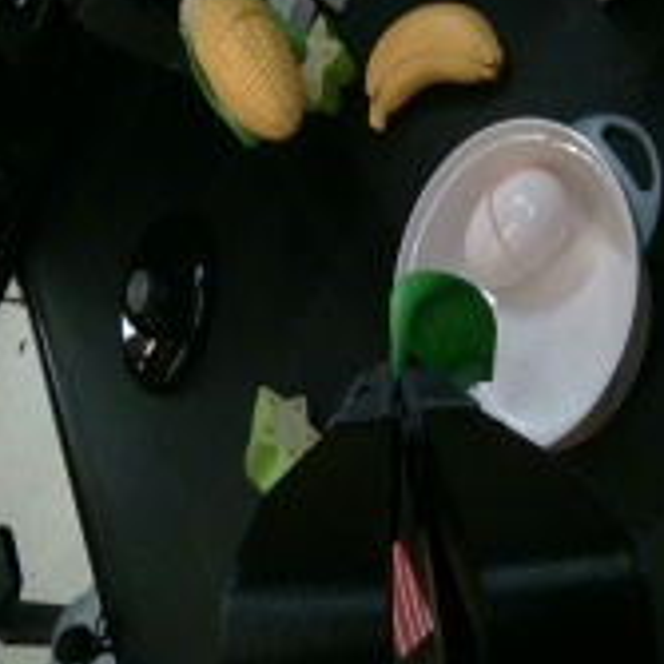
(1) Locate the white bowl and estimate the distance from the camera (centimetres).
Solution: (534, 276), 31 cm
